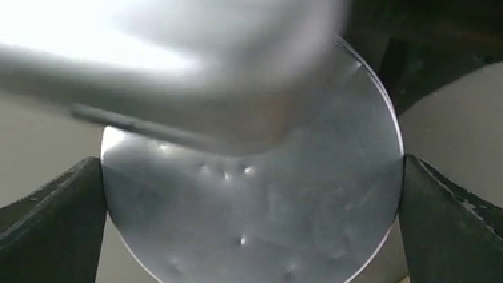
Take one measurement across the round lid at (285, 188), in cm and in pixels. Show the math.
True size: about 7.9 cm
Edges: (127, 245), (402, 146)
Size in pixels = sqrt((402 - 127)^2 + (245 - 146)^2) = 292 px
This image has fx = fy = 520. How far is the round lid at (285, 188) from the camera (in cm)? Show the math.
Distance = focal length * true size / size in pixels = 520 * 7.9 / 292 = 14.1 cm
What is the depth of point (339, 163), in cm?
13.7
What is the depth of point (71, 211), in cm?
11.5
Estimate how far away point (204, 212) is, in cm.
14.0
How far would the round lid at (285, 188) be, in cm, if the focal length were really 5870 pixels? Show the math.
Distance = focal length * true size / size in pixels = 5870 * 7.9 / 292 = 158.8 cm
